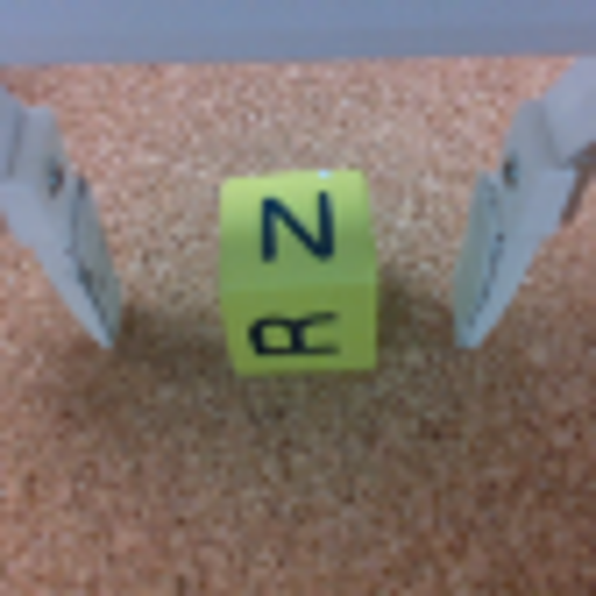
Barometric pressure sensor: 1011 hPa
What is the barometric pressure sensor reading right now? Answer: The barometric pressure sensor reads 1011 hPa.
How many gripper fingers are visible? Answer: There are two gripper fingers visible.
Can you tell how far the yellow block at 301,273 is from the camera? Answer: 6.2 inches
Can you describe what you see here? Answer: A yellow-green block with dark letters on it sits on a speckled brown surface that looks like cork. Two pale gripper fingers are open on either side of it, and a plain grey-blue band runs across the top of the view.
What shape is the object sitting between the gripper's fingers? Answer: Roughly a cube
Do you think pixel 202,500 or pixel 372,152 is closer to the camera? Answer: pixel 202,500
